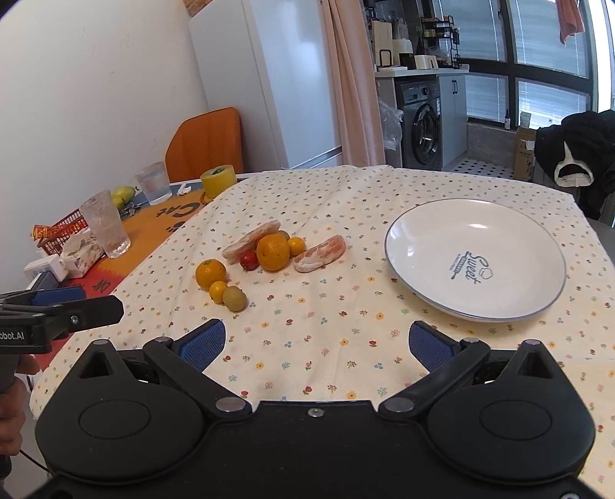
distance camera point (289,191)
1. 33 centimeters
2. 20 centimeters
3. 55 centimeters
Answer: 3.
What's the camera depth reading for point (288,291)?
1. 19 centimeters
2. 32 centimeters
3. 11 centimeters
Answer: 2.
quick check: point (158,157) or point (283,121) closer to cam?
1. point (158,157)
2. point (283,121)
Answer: 2.
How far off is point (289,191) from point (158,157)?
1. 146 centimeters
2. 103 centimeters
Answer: 2.
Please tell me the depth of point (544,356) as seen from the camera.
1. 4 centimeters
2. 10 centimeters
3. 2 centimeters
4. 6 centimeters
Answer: 4.
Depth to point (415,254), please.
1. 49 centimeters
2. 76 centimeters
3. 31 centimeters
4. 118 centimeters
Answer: 3.
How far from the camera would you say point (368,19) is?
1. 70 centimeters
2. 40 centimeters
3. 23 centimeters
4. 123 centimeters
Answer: 4.
